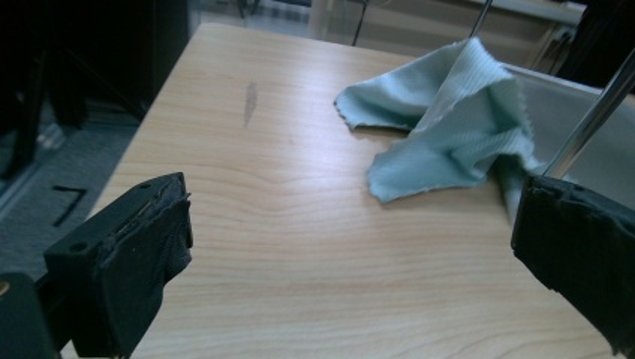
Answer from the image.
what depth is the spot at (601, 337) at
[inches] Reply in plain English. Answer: 6.3 inches, roughly.
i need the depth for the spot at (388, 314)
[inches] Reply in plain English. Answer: About 5.8 inches.
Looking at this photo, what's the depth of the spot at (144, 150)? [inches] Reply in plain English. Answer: 8.0 inches, roughly.
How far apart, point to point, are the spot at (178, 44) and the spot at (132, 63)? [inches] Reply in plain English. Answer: Just about 8.0 inches.
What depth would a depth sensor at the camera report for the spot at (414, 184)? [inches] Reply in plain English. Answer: 9.2 inches from the camera.
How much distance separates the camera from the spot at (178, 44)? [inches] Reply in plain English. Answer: 53.6 inches or so.
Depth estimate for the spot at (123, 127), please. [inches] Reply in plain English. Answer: Its depth is about 52.7 inches.
